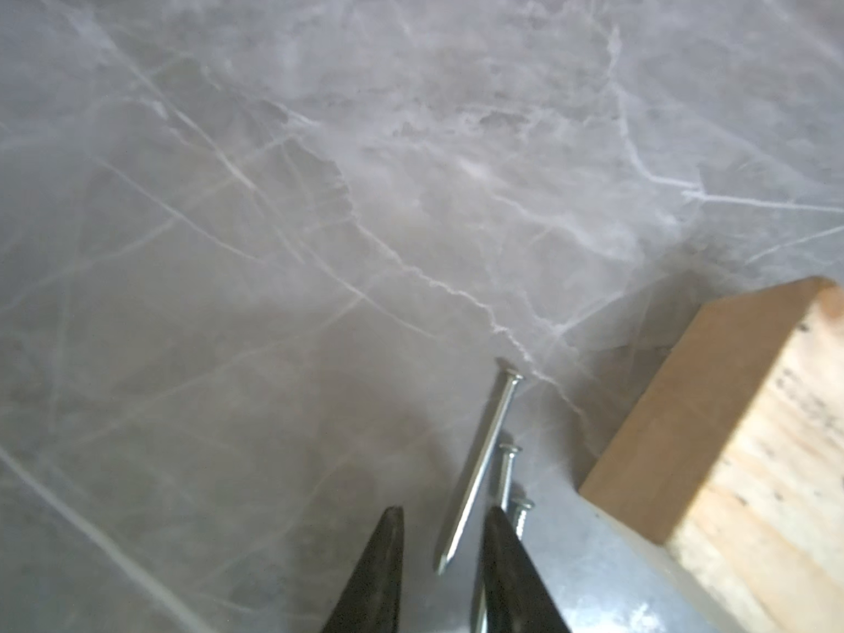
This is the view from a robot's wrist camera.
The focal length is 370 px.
With respect to the fingers, the wooden block at pixel (787, 459) is located on the right.
For the arm to point straight at the wooden block at pixel (787, 459), its up/down shift in the gripper's own frame is 0.9 inches up.
